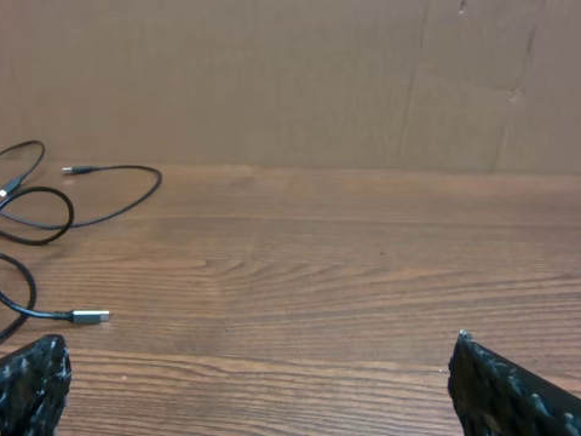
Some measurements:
Input: Checking: how far is the brown cardboard wall located at column 276, row 73 from my camera right now? Round it.
Output: 0.56 m
Input: Which is more close to camera, the point at column 193, row 294 or the point at column 569, row 397?
Output: The point at column 569, row 397
Input: Has the point at column 499, row 390 got more than 0.1 m of space between it and the camera?
Output: Nope
Input: What's the camera's distance to the point at column 291, row 166? Round it.
Output: 0.62 m
Input: Is the point at column 361, row 316 nearer the camera than the point at column 193, row 79, or is it the reverse?
Output: The point at column 361, row 316
Input: How far is the point at column 454, row 30 from the brown cardboard wall located at column 276, row 73? Round it.
Output: 0.24 m
